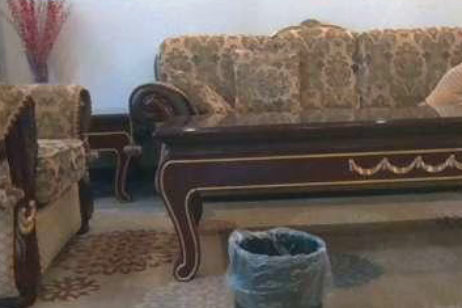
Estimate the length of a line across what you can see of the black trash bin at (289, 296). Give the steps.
True size: about 20.7 cm
Edge pixels: (234, 296), (323, 296)
Apparent size = 323 - 234 = 89 px
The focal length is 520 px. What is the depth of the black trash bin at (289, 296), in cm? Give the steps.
Depth = focal length * true size / apparent size = 520 * 20.7 / 89 = 120.9 cm
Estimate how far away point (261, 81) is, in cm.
315.3
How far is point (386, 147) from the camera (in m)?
1.654
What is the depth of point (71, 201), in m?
2.144
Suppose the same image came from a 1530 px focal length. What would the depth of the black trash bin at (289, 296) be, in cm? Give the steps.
Depth = focal length * true size / apparent size = 1530 * 20.7 / 89 = 355.9 cm
